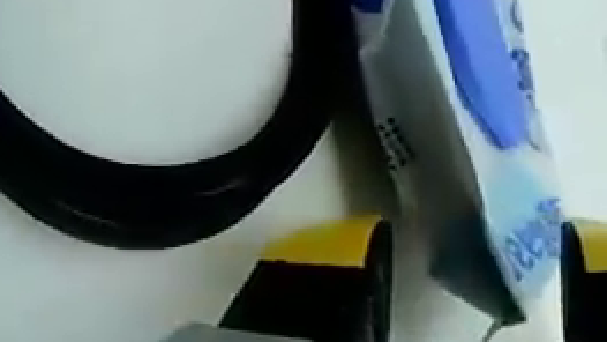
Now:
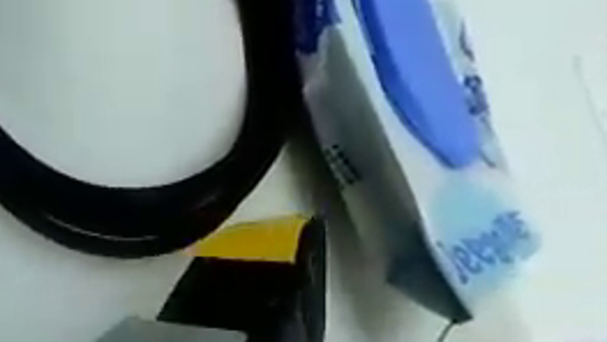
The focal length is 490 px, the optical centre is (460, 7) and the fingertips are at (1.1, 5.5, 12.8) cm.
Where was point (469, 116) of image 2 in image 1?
[518, 92]
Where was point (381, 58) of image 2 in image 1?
[445, 24]
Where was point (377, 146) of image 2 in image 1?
[441, 123]
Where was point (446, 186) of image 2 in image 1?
[497, 168]
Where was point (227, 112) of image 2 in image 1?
[267, 78]
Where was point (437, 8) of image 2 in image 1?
out of view
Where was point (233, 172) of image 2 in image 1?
[269, 151]
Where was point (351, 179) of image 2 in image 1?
[405, 158]
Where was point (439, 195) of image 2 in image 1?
[492, 178]
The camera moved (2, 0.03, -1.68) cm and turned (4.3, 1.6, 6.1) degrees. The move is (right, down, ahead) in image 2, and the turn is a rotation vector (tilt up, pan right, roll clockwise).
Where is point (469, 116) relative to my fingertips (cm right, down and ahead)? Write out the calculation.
In image 1: (518, 92)
Lens distortion: small
Corrected for the turn = (518, 92) rotated by (-4.3, -1.6, -6.1) degrees = (516, 124)
Parallax in x = 516 − 469 = 47 px
Pixels from centre = 516 − 460 = 56 px
Depth = (focal length × move right − pixels from centre × move ahead) ÷ parallax = (490 × 2 − 56 × (-1.68)) ÷ 47 = (980 − (-94.08)) ÷ 47 = 1074.08 ÷ 47 = 22.9 cm
Right of the camera = (x − centre x) × depth ÷ focal length = (469 − 460) × 22.9 ÷ 490 = 0.4 cm
Down from the camera = (y − centre y) × depth ÷ focal length = (116 − 7) × 22.9 ÷ 490 = 5.1 cm
From the fingertips = (right, down, depth) − fingertips = (0.4, 5.1, 22.9) − (1.1, 5.5, 12.8) = (-0.7, -0.4, 10.1) cm
Between the fingers? no
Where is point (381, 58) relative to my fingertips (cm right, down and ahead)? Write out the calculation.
In image 1: (445, 24)
Lens distortion: small
Corrected for the turn = (445, 24) rotated by (-4.3, -1.6, -6.1) degrees = (435, 63)
Parallax in x = 435 − 381 = 54 px
Pixels from centre = 435 − 460 = -25 px
Depth = (focal length × move right − pixels from centre × move ahead) ÷ parallax = (490 × 2 − (-25) × (-1.68)) ÷ 54 = (980 − 42) ÷ 54 = 938 ÷ 54 = 17.4 cm
Right of the camera = (x − centre x) × depth ÷ focal length = (381 − 460) × 17.4 ÷ 490 = -2.8 cm
Down from the camera = (y − centre y) × depth ÷ focal length = (58 − 7) × 17.4 ÷ 490 = 1.8 cm
From the fingertips = (right, down, depth) − fingertips = (-2.8, 1.8, 17.4) − (1.1, 5.5, 12.8) = (-3.9, -3.7, 4.6) cm
Between the fingers? no
